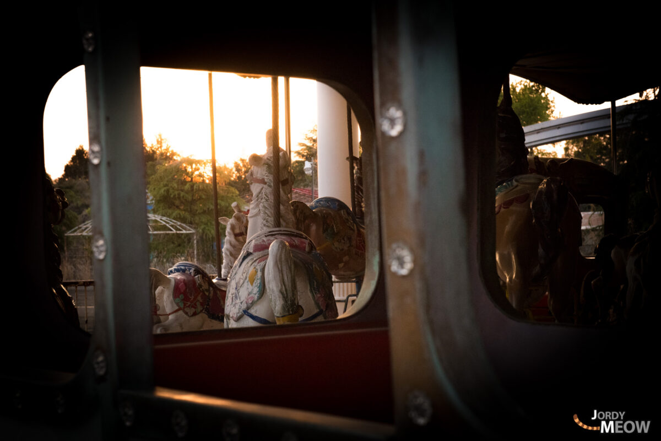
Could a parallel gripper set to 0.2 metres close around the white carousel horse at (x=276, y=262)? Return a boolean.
False
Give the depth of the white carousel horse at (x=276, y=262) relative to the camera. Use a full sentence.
The camera is 4.65 metres from the white carousel horse at (x=276, y=262).
